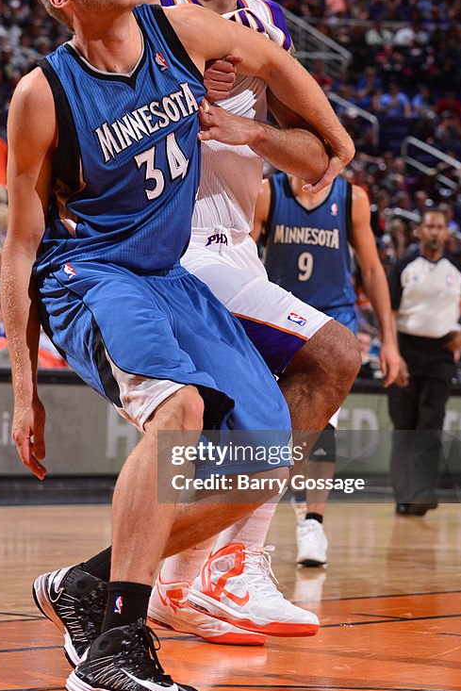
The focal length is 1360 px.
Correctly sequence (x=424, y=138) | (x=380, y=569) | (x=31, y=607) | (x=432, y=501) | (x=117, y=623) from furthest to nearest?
1. (x=424, y=138)
2. (x=432, y=501)
3. (x=380, y=569)
4. (x=31, y=607)
5. (x=117, y=623)

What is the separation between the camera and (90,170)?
11.9ft

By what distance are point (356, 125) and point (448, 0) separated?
262 inches

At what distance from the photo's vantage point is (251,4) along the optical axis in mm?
4768

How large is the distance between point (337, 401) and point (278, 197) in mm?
3037

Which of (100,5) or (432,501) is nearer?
(100,5)

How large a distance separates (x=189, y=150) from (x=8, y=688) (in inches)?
60.0

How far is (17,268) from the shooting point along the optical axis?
369cm

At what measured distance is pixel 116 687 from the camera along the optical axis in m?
3.30

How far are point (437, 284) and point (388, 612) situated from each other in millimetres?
5144

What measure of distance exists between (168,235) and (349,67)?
22.1 meters

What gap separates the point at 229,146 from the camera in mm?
4588

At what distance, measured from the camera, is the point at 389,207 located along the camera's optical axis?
1991 cm

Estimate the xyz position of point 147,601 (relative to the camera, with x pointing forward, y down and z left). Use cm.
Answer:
(335, 63, 20)

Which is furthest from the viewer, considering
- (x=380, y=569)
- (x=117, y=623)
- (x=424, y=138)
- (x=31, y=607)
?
(x=424, y=138)

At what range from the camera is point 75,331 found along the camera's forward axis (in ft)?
11.7

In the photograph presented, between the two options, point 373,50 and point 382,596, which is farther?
point 373,50

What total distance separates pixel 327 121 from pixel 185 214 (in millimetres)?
595

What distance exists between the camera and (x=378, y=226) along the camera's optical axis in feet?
62.1

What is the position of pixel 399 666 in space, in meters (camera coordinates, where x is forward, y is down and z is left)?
(4.05, 0.95, -0.50)

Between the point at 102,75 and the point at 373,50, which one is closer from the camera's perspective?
the point at 102,75

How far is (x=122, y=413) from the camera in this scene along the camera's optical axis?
141 inches

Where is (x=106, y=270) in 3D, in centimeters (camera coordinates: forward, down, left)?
(363, -20, 33)
